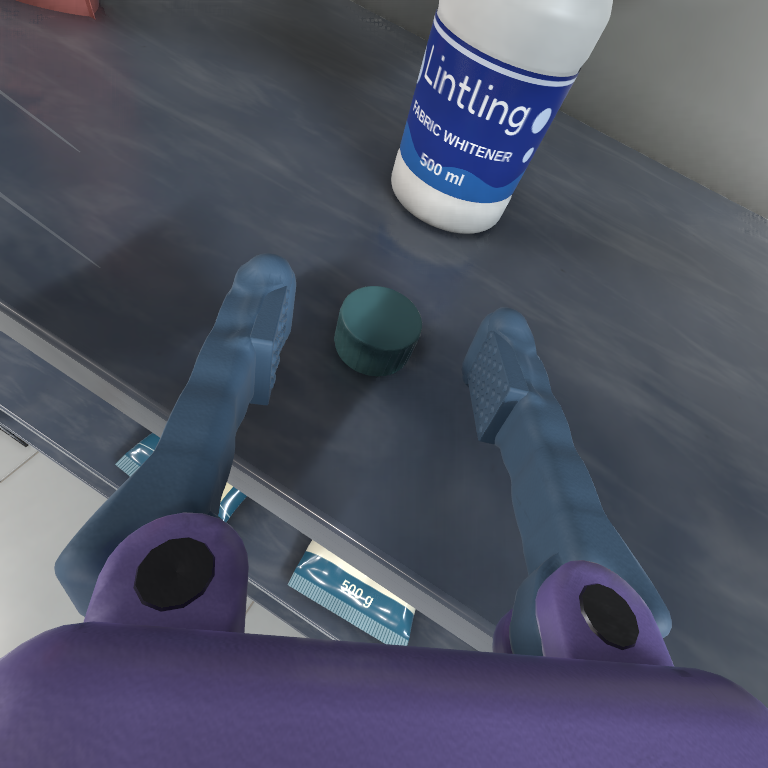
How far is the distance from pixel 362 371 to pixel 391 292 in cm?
3.3

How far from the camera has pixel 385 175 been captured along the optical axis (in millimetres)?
232

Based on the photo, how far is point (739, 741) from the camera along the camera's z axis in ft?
0.14

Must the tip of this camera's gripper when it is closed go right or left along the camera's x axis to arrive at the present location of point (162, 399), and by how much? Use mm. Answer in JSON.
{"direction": "left", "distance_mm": 73}

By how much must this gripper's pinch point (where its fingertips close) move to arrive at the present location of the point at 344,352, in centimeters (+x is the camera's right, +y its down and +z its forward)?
(-1.6, 0.8, 1.8)

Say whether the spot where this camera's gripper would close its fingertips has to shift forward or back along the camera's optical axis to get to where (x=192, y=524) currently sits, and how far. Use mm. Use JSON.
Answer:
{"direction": "back", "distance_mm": 77}

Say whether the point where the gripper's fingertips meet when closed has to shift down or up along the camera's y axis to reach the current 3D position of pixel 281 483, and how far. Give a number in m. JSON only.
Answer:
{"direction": "down", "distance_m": 0.052}

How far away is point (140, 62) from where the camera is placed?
23.3 cm

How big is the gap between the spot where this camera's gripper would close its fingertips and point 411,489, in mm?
57

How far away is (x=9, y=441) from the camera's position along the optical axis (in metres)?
0.92

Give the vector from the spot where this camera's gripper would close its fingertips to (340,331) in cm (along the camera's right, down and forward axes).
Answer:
(-1.7, 0.1, 1.6)

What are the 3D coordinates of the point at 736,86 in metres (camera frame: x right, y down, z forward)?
(0.264, -0.223, 0.302)

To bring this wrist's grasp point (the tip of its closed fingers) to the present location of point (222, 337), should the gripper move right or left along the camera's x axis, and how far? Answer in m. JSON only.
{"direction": "left", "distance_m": 0.038}

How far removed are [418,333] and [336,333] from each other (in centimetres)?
3.2

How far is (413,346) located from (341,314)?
29 mm

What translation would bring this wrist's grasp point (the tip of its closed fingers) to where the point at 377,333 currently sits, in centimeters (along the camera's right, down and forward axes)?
(-0.3, 0.2, 1.1)

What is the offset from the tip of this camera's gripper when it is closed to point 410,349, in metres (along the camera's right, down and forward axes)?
(0.009, 0.007, 0.015)

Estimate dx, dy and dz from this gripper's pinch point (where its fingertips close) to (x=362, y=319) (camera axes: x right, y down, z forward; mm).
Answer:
(-8, -3, 13)

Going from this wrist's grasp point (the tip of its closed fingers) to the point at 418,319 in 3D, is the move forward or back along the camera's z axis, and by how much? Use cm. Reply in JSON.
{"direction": "forward", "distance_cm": 2.0}

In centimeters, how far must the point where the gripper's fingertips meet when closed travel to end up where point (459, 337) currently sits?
5.6
